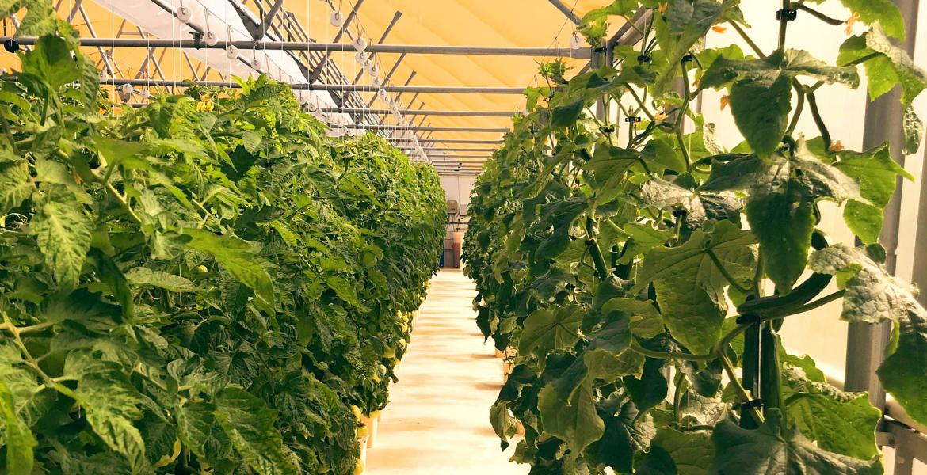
depth at the green leaf at [777, 67]	1.42 metres
depth at the plant stem at [683, 115]	1.63 metres
approx. length of the green leaf at [777, 67]	0.17 metres
